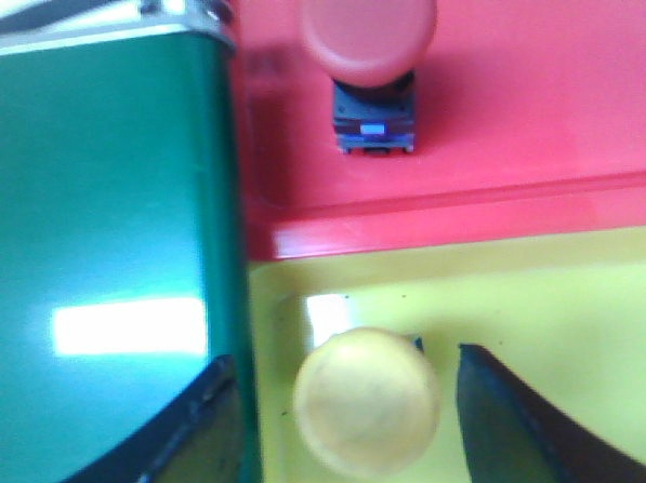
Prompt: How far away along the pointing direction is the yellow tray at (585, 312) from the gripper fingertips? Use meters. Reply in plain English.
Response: The yellow tray at (585, 312) is 0.092 m ahead.

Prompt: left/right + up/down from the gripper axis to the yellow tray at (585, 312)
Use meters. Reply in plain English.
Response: Move 0.092 m right and 0.028 m down.

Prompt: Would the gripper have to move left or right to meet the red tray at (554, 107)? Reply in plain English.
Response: Should be right.

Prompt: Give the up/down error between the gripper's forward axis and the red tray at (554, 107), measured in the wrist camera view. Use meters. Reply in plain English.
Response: It's 0.047 m up.

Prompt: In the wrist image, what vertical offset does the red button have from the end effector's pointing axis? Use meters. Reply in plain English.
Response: Go 0.072 m up.

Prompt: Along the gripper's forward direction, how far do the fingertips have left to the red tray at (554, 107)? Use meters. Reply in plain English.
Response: Roughly 0.129 m.

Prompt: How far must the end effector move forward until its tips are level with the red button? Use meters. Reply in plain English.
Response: Roughly 0.059 m ahead of the tips.

